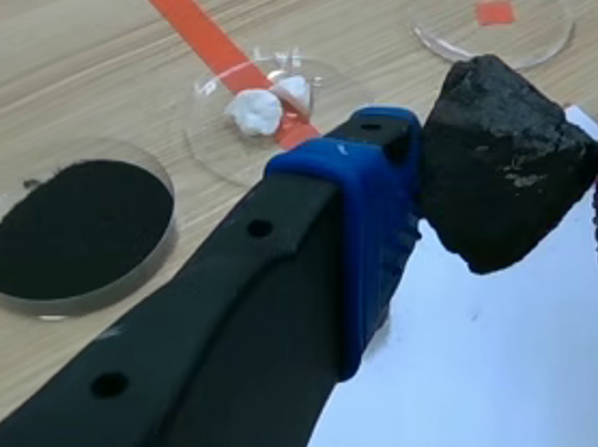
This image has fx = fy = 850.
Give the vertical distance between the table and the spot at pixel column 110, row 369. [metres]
Its height is 0.223 metres.
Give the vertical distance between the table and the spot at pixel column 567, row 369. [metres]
It's 0.000 metres up.
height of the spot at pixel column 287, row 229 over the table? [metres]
Its height is 0.213 metres.
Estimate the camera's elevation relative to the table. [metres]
The camera is at 0.298 metres.
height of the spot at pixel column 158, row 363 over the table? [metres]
It's 0.223 metres up.
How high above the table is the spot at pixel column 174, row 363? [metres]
Its height is 0.223 metres.
